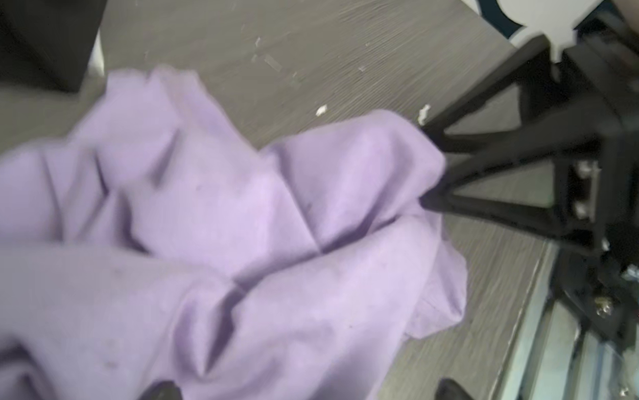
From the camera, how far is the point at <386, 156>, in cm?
16.9 cm

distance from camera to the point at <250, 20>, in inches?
12.0 in

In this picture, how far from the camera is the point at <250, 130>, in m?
0.243 m

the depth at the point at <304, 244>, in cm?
14.8 cm

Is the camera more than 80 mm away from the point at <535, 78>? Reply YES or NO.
YES

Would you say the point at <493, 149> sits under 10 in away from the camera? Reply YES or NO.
YES

